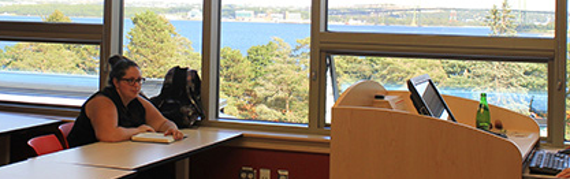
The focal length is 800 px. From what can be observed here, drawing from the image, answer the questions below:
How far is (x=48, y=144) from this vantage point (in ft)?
13.9

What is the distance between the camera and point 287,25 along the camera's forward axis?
17.8 feet

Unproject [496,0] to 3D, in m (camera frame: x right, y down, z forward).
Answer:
(1.29, -0.54, 4.99)

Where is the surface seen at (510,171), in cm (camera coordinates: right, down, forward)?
(86, 31, 311)

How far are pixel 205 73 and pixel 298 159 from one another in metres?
0.95

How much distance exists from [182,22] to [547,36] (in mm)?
2423

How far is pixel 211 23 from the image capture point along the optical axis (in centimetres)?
550

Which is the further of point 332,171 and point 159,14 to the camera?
point 159,14

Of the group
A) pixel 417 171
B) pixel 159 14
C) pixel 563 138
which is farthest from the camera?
pixel 159 14

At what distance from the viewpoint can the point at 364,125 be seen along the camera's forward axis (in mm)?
3290

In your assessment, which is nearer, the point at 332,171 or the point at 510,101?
the point at 332,171

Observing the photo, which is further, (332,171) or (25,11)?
(25,11)

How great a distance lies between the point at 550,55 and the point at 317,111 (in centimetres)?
146

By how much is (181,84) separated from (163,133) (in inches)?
20.1

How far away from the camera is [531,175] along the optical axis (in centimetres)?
315

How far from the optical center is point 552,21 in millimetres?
4861

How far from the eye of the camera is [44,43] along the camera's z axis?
6.05 m

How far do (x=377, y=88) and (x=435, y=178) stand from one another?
0.89 meters

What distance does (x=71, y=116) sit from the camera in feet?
19.0

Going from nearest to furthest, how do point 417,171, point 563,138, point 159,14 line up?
point 417,171, point 563,138, point 159,14

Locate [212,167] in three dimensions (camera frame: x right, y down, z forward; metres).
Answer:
(-0.48, 0.51, 5.24)

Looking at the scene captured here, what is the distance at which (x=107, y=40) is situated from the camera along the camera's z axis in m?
5.71

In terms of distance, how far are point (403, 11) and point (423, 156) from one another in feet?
6.83
